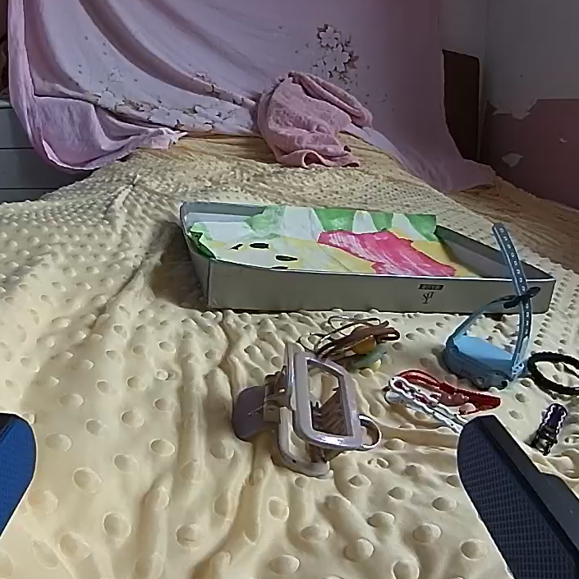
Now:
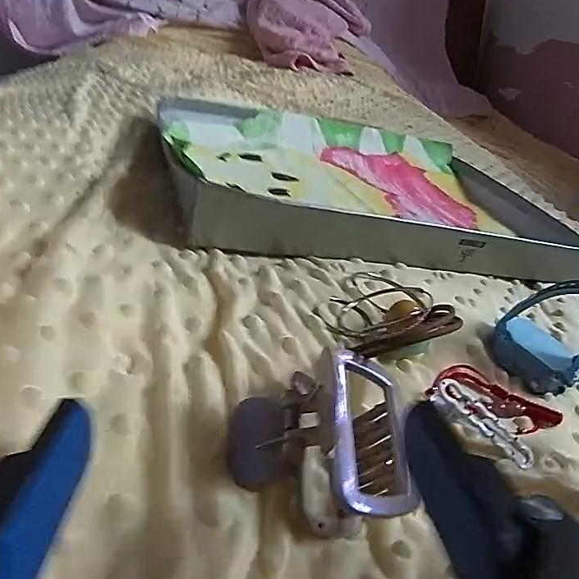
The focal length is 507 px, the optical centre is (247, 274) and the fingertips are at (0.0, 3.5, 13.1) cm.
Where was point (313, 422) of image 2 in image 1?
[283, 392]
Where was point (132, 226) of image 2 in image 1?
[166, 297]
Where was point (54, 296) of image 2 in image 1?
[114, 335]
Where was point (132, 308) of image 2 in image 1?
[168, 345]
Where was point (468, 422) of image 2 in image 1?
[417, 407]
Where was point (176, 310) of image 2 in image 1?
[199, 346]
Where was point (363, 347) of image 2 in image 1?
[328, 357]
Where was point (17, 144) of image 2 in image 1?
[74, 244]
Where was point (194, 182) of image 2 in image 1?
[208, 262]
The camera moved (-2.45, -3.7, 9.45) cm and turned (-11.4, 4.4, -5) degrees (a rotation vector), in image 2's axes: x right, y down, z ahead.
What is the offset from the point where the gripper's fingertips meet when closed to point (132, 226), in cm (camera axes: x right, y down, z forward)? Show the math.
Match in image 1: (166, 297)
Lens distortion: small
With the camera's turn undone = (166, 297) rotated by (11.4, -4.4, 5) degrees = (127, 186)
Shift in y = 186 - 226 = -40 px
Pixels from centre = 186 - 274 = -88 px
Depth = (focal length * move down - pixels from centre * move ahead) / shift = (507 * (-3.7) - (-88) * 9.45) / (-40) = (-1875.9 - (-831.6)) / (-40) = -1044.3 / (-40) = 26.1 cm
Right of the camera ~ -6.1 cm
Down from the camera ~ -2.5 cm
Offset = (right, down, depth) - fingertips = (-6.1, -2.5, 26.1) - (0.0, 3.5, 13.1) = (-6.1, -6.0, 13.0) cm
If I closed now, would that point be between the fingertips? no
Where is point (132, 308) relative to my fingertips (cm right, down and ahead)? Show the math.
Match in image 1: (168, 345)
Lens distortion: small
With the camera's turn undone = (168, 345) rotated by (11.4, -4.4, 5) degrees = (127, 235)
Shift in y = 235 - 308 = -73 px
Pixels from centre = 235 - 274 = -39 px
Depth = (focal length * move down - pixels from centre * move ahead) / shift = (507 * (-3.7) - (-39) * 9.45) / (-73) = (-1875.9 - (-368.55)) / (-73) = -1507.35 / (-73) = 20.6 cm
Right of the camera = (x - centre x) * depth / focal length = (132 - 247) * 20.6 / 507 = -4.7 cm
Down from the camera = (y - centre y) * depth / focal length = (308 - 274) * 20.6 / 507 = 1.4 cm
Offset = (right, down, depth) - fingertips = (-4.7, 1.4, 20.6) - (0.0, 3.5, 13.1) = (-4.7, -2.1, 7.5) cm
If I closed now, would that point be between the fingertips? no
